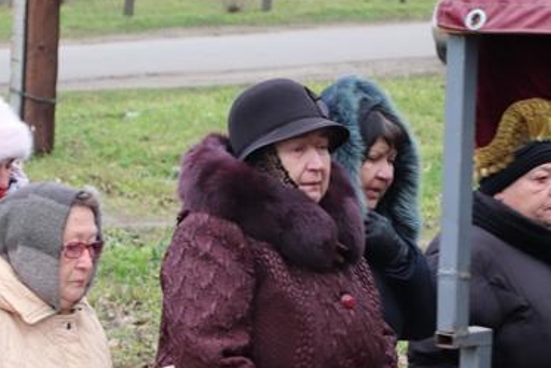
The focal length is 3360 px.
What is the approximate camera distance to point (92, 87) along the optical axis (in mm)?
42816

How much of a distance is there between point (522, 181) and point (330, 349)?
1.37 m

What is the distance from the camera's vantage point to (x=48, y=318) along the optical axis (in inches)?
330

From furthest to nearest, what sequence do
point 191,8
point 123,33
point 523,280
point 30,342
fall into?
1. point 191,8
2. point 123,33
3. point 523,280
4. point 30,342

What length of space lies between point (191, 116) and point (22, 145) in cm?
2476

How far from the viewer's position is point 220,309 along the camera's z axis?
8.69 meters

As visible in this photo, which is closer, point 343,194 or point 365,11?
point 343,194

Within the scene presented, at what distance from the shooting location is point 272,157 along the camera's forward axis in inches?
360

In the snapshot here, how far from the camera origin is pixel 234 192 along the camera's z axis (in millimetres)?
8890

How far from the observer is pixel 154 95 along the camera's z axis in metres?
40.0

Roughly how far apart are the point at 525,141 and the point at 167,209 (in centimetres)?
1632

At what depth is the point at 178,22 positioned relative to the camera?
6270cm

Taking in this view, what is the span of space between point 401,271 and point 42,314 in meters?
2.34

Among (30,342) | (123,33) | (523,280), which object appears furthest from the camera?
(123,33)

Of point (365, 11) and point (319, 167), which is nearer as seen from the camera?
point (319, 167)

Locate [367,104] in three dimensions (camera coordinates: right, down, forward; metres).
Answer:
(0.29, -0.25, 10.62)

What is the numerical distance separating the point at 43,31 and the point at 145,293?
787cm

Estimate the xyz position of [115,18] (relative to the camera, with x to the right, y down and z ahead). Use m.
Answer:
(-3.13, -3.25, 65.96)

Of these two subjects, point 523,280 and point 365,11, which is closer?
point 523,280

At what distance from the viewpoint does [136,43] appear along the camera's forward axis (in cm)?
5594

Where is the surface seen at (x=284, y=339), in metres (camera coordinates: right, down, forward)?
(0.02, 0.41, 8.84)

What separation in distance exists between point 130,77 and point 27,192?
37.0 m

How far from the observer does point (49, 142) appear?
1131 inches
